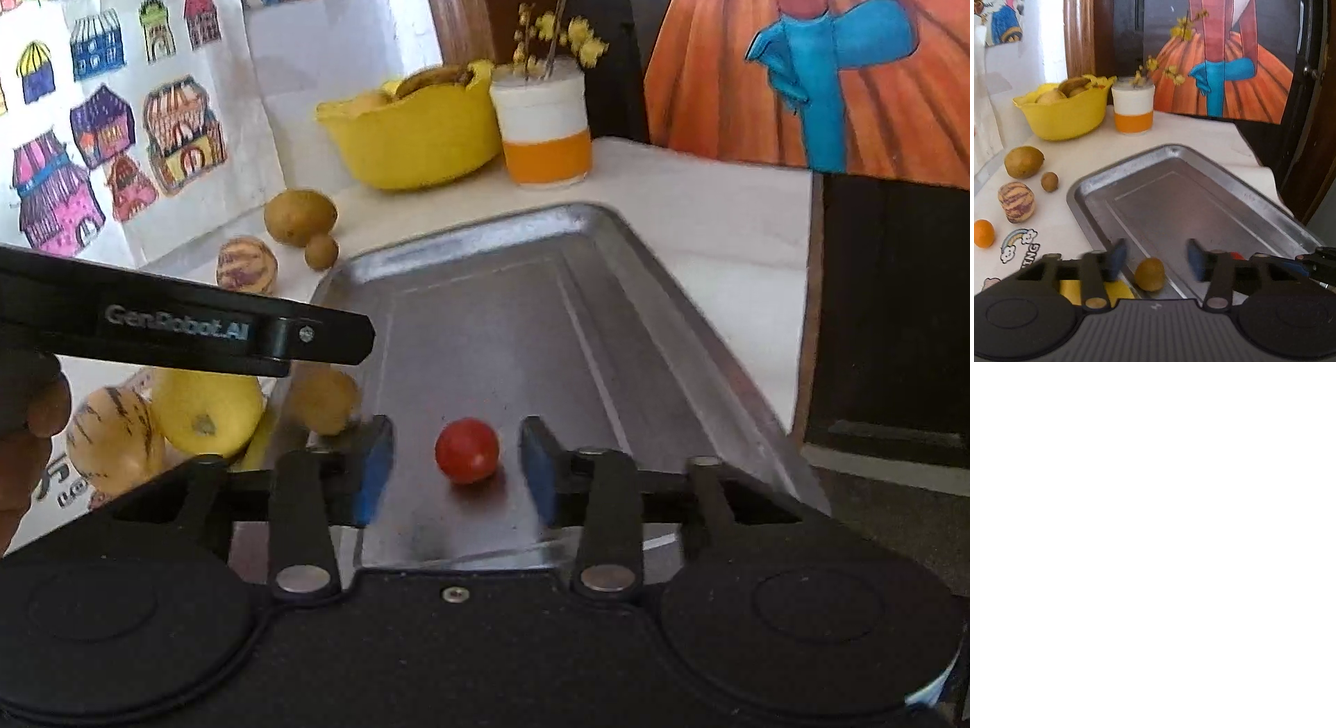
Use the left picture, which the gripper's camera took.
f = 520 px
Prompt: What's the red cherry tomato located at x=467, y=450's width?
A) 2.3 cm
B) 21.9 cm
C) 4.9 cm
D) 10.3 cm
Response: A

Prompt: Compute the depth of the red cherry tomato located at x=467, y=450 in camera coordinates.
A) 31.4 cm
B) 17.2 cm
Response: B

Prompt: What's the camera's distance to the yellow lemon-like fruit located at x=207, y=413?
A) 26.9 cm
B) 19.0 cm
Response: B

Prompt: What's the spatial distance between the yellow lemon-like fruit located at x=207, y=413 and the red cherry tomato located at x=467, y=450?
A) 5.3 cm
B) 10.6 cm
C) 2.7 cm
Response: B

